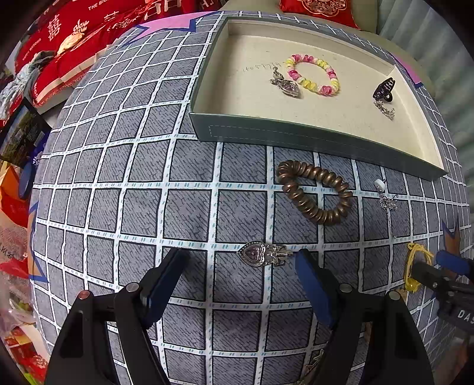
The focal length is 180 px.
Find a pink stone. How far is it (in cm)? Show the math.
Position in the image: (264, 254)
Opposite edges: (264, 243), (264, 266)
Span in the image = 266 − 243 = 23 px
True span ≈ 1.6 cm
Distance from the camera = focal length × true span ÷ span in the image = 180 × 1.6 ÷ 23 = 12.5 cm
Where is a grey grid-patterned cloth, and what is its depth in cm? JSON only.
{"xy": [184, 213], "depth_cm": 12.5}
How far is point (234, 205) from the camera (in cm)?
12.7
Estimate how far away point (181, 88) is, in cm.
15.5
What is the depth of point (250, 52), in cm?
16.8
